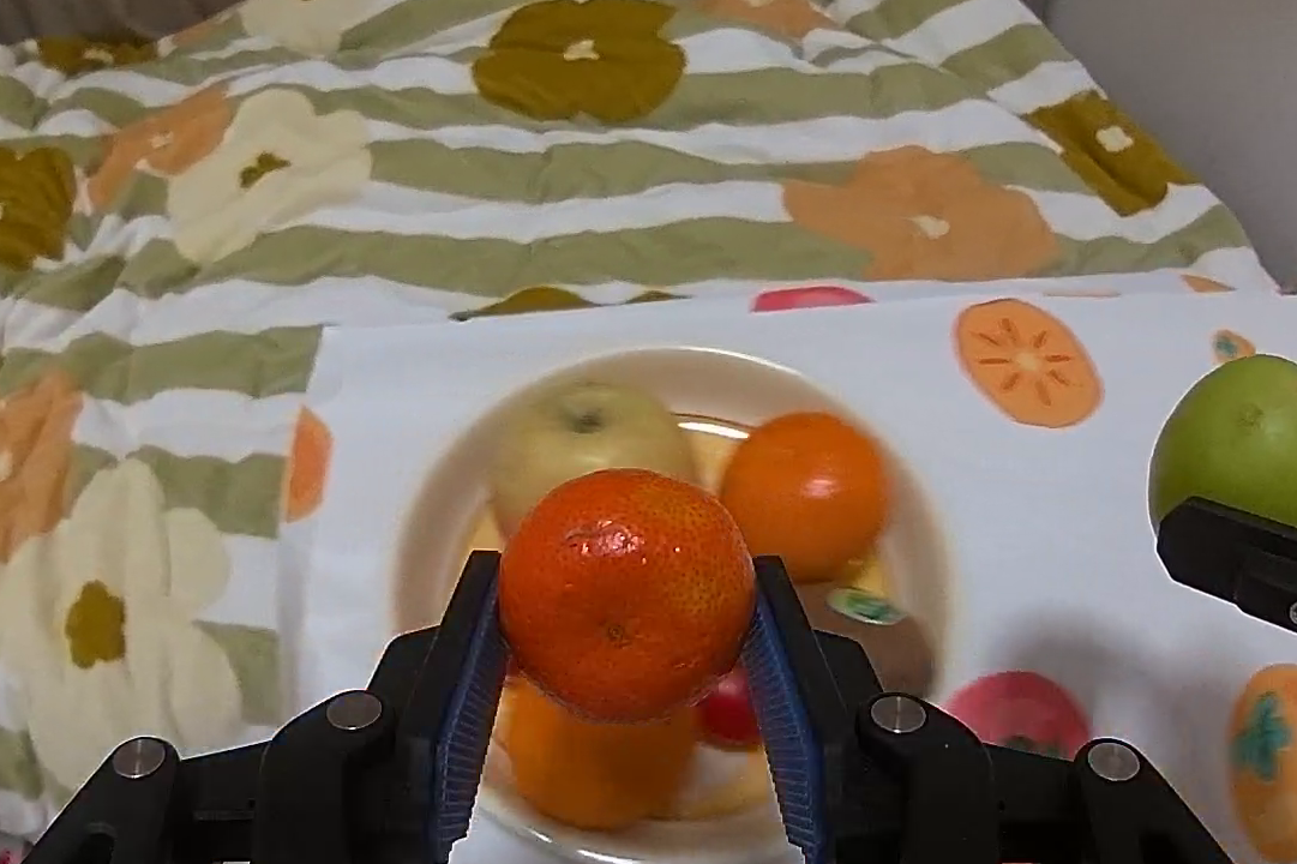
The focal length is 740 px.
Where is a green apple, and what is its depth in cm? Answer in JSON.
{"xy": [1255, 438], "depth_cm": 11.1}
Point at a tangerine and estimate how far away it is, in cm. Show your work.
Location: (629, 574)
Edges: (499, 596), (752, 596)
Size in the image = 752 − 499 = 253 px
Real size ≈ 3.7 cm
Distance = focal length × real size ÷ size in the image = 740 × 3.7 ÷ 253 = 10.8 cm
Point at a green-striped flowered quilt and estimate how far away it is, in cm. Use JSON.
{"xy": [128, 233], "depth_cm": 68.0}
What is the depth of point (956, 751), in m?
0.067
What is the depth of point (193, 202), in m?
0.721
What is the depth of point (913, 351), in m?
0.344
